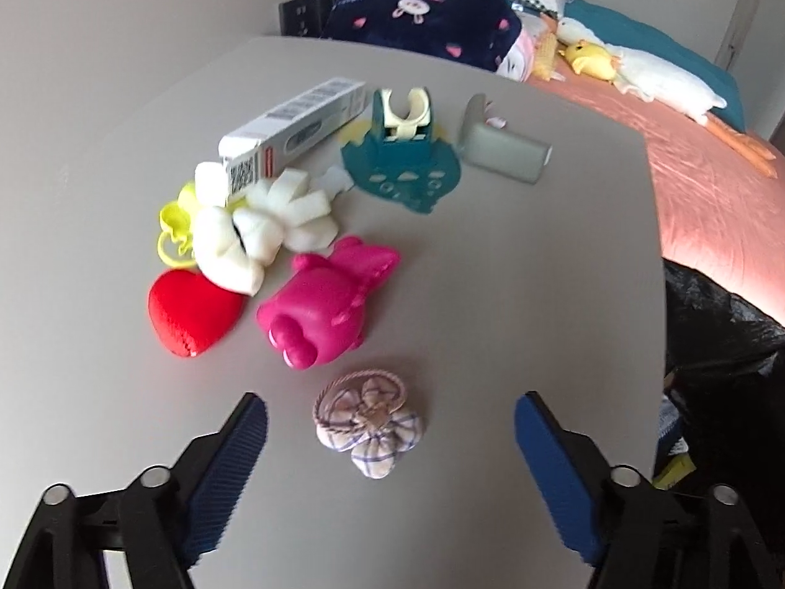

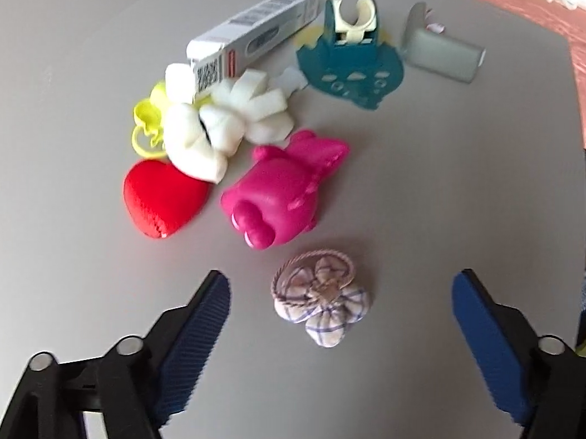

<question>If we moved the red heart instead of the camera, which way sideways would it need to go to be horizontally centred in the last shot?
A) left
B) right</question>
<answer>B</answer>
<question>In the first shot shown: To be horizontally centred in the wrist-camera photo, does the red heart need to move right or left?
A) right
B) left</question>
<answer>A</answer>
